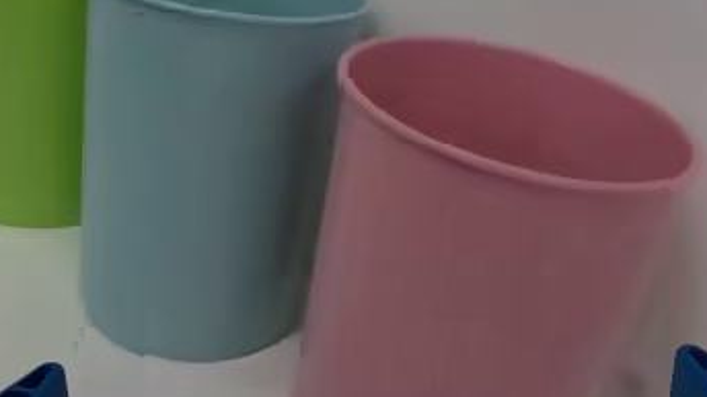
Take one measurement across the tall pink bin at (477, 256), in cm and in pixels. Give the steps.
True size ≈ 14.1 cm
Opposite edges: (313, 287), (621, 334)
Size in the image = √((621 − 313)² + (334 − 287)²) = 312 px
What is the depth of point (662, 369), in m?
0.45
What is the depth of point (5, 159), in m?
0.55
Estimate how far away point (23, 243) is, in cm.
56.0
